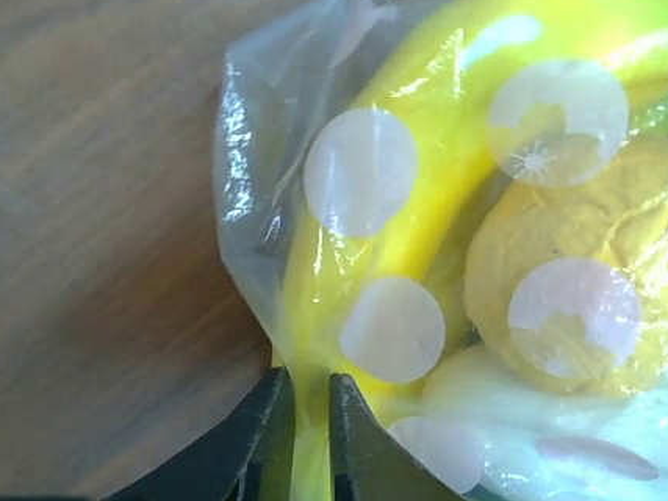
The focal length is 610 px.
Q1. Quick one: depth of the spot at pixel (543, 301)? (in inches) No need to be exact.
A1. 6 inches.

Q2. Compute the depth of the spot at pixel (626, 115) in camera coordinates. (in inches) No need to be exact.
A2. 6 inches.

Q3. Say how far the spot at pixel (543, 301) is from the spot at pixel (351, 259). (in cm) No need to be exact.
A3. 5 centimetres.

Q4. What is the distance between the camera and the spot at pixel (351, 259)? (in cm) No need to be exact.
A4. 15 centimetres.

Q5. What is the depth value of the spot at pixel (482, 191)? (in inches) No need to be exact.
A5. 6 inches.

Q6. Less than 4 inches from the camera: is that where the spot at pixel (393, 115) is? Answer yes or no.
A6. No.

